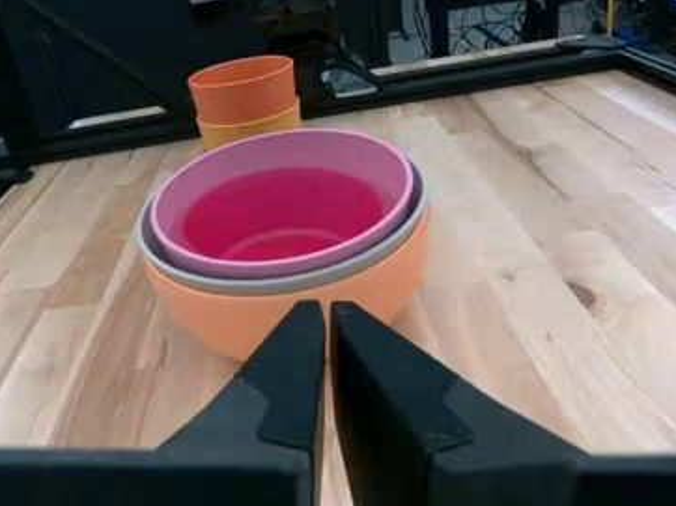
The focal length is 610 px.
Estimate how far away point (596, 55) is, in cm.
72.1
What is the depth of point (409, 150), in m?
0.597
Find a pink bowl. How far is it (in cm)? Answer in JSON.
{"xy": [294, 196], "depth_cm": 40.7}
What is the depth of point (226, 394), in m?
0.069
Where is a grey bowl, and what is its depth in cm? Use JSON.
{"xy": [277, 286], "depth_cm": 28.6}
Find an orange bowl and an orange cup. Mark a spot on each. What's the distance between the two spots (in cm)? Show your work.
Orange bowl: at (228, 320), depth: about 30.4 cm
Orange cup: at (245, 90), depth: about 43.7 cm
Gap in the image plane: about 14.4 cm
Depth gap = 43.7 - 30.4 = 13.3 cm
Straight-line distance = sqrt(gap in the image plane^2 + depth gap^2) = sqrt(14.4^2 + 13.3^2) = 19.6 cm
